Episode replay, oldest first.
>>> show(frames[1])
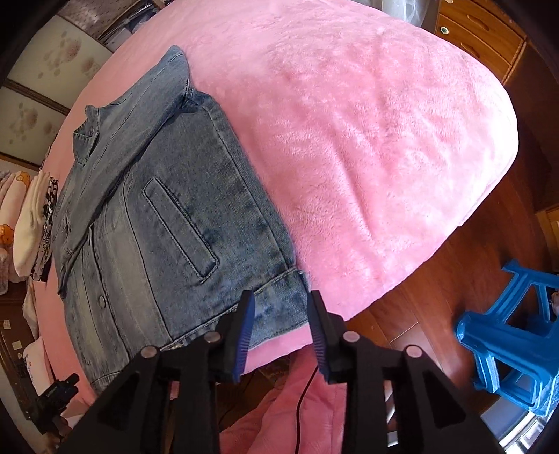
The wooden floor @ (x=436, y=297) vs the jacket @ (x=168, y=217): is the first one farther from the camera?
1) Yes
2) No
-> 1
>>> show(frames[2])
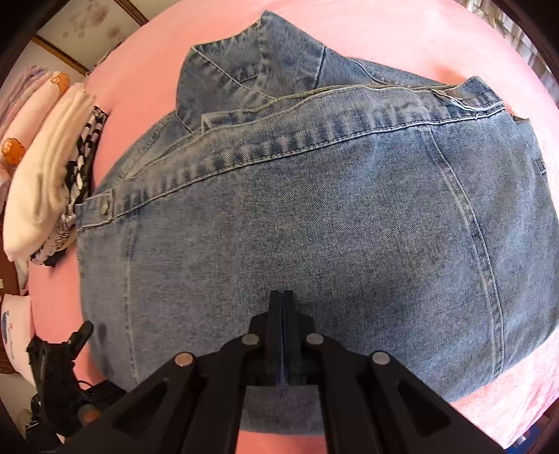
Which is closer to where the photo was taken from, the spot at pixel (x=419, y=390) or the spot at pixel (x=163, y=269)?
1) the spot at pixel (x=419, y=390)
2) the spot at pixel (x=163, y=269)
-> 1
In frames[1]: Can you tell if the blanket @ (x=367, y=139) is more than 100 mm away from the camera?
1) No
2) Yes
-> 2
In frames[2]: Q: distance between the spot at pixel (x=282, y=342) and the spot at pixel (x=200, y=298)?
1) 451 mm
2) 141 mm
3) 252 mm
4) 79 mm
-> 4
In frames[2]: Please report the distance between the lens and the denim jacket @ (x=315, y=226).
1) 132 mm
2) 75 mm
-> 1
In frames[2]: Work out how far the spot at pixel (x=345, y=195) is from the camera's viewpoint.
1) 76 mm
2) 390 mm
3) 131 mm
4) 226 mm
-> 3
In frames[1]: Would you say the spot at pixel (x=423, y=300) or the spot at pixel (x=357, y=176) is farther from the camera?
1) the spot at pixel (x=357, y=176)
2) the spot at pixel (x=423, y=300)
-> 2
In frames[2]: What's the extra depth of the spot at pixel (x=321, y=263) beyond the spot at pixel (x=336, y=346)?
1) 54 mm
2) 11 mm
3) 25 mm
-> 1
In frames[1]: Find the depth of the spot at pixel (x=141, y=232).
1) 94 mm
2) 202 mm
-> 2
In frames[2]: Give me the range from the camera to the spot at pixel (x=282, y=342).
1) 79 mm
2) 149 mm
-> 1
